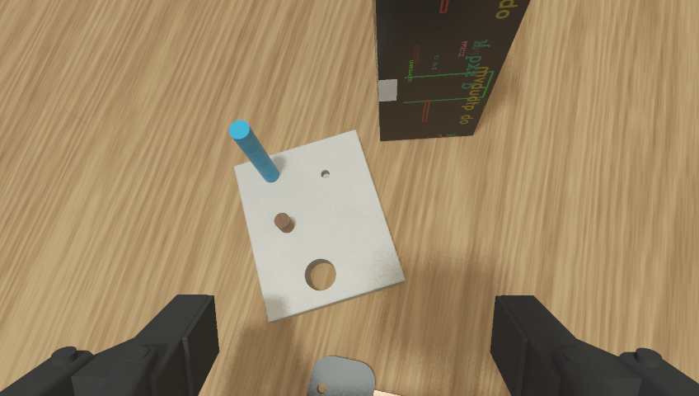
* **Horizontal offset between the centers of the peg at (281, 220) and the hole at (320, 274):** 27 millimetres
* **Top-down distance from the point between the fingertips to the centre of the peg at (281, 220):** 56 millimetres
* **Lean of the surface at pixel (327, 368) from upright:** 90 degrees
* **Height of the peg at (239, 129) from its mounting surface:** 47 millimetres
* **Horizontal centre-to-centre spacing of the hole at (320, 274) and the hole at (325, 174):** 46 millimetres
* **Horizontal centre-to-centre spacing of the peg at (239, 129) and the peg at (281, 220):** 26 millimetres
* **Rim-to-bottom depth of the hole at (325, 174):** 5 millimetres
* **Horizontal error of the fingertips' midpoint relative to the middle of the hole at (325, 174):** 71 millimetres
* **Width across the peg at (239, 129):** 8 millimetres
